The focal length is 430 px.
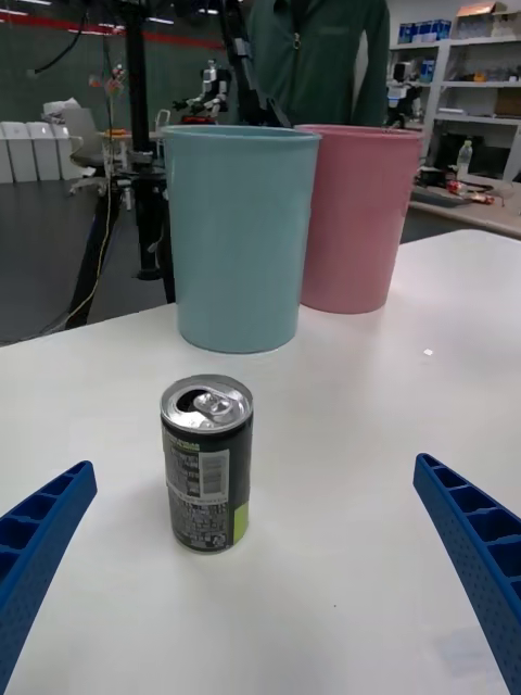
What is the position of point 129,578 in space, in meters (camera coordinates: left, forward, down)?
(0.077, 0.251, 0.136)

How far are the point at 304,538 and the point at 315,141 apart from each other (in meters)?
0.347

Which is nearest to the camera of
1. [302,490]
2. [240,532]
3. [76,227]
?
[240,532]

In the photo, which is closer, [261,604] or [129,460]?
[261,604]

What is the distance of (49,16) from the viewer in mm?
5590

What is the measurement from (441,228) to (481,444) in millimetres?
1443

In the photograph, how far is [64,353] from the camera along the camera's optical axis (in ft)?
1.538

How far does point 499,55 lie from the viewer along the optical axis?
573.1cm

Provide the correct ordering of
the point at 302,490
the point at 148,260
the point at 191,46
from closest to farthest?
the point at 302,490
the point at 148,260
the point at 191,46

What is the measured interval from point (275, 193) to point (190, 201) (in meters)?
0.080

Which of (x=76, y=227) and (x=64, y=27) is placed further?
(x=64, y=27)

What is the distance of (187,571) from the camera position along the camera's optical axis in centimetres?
25.5

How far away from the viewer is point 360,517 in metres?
0.293

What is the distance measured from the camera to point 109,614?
232 millimetres

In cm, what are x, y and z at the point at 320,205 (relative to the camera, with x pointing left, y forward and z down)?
(-7.6, 52.3, -17.7)

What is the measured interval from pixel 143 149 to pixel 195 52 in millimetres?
7150

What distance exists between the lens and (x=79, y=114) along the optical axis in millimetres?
5012

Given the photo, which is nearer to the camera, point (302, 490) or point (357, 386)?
point (302, 490)

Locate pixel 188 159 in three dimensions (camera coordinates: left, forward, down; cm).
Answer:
(6.4, 38.2, -17.2)

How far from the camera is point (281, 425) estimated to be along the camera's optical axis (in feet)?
1.245

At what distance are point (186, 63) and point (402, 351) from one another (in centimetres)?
755.9

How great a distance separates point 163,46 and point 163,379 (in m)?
7.493

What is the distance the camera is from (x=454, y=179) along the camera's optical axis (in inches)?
83.19
